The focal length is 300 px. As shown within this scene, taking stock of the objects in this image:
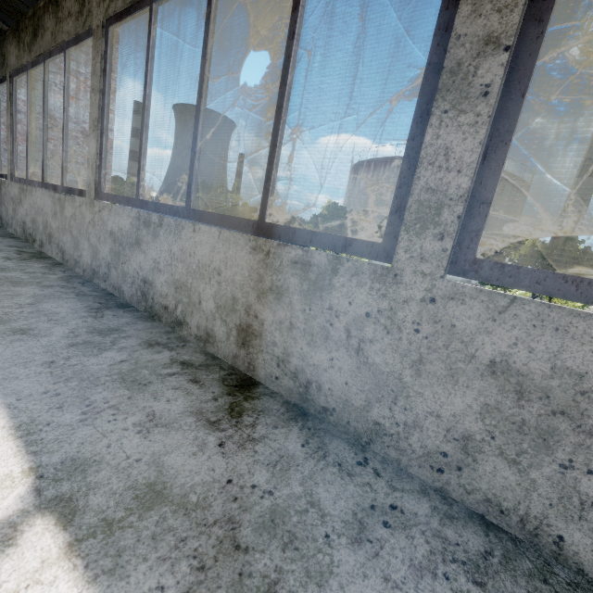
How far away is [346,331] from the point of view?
4.48 ft

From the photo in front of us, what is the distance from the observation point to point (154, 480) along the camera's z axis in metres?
0.97

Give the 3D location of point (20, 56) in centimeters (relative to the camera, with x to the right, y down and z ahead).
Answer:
(-370, -323, 398)

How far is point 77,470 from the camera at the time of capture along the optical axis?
954 mm

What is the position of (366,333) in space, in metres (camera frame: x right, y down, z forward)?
(0.31, 0.16, 1.31)

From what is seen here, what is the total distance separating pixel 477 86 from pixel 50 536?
185 centimetres

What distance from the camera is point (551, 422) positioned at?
95cm

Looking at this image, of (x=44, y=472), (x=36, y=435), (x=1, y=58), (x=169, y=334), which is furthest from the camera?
(x=1, y=58)

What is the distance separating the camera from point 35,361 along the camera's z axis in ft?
4.87

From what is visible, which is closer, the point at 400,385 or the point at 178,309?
the point at 400,385

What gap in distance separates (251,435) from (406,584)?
2.28 ft

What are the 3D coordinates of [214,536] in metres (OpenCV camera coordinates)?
(-0.23, 0.68, 0.83)

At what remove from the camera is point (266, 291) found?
5.38 ft

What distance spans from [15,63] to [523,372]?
21.8 ft

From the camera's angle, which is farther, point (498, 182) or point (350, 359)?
point (350, 359)

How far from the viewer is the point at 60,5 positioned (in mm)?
3092

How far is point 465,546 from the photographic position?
3.13 feet

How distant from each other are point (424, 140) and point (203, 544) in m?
1.50

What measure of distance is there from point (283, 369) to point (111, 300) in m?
1.85

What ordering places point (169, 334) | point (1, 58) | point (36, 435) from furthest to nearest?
point (1, 58) > point (169, 334) > point (36, 435)

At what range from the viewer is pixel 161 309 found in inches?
89.8

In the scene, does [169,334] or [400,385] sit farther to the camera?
[169,334]

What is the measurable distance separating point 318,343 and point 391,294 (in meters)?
0.44
